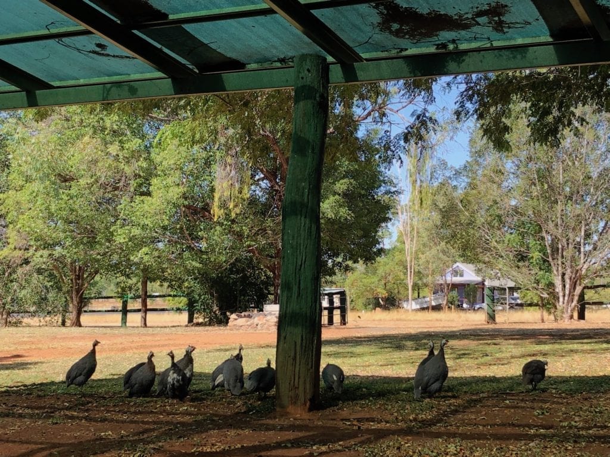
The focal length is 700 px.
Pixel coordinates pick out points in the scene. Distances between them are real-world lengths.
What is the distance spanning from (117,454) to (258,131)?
439 inches

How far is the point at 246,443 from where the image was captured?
4586mm

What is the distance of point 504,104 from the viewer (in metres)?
12.5

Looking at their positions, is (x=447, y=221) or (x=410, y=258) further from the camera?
(x=410, y=258)

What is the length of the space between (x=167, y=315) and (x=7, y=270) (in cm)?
1627

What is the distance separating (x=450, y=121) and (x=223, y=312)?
15.3 m

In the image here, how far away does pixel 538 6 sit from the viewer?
5172 millimetres

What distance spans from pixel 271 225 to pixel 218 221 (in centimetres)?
201

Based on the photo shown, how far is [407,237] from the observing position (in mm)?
53375

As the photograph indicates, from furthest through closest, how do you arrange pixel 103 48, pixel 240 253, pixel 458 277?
pixel 458 277 > pixel 240 253 > pixel 103 48

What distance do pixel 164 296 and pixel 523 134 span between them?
16494mm

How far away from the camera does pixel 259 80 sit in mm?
6562

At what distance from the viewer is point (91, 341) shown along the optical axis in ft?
65.1

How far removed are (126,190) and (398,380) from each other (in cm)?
1966

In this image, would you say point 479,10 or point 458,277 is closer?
point 479,10

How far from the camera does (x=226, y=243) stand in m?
24.5

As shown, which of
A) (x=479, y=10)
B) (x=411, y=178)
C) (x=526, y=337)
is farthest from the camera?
(x=526, y=337)

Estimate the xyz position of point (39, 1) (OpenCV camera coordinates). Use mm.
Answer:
(-2024, -1730, 5297)

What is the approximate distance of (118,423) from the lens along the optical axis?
17.7ft

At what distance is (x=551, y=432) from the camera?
4.75m

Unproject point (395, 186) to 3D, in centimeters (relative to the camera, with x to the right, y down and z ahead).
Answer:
(386, -180, 2975)

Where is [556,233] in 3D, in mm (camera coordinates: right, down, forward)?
(9532, 192, 26422)

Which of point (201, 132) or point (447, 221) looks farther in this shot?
point (447, 221)
